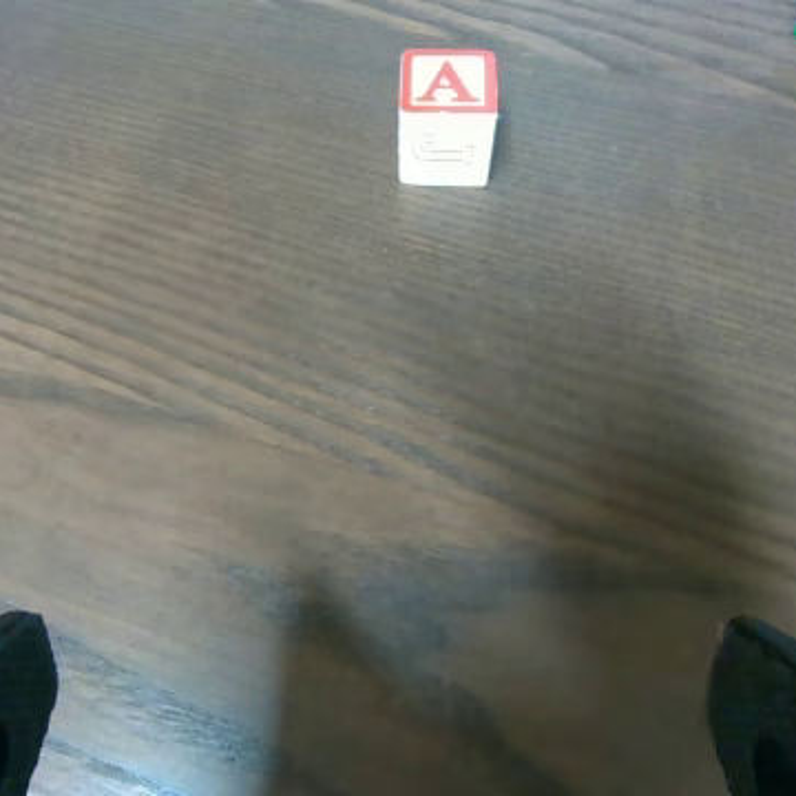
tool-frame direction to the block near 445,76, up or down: Up.
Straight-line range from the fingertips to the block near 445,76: 0.186 m.
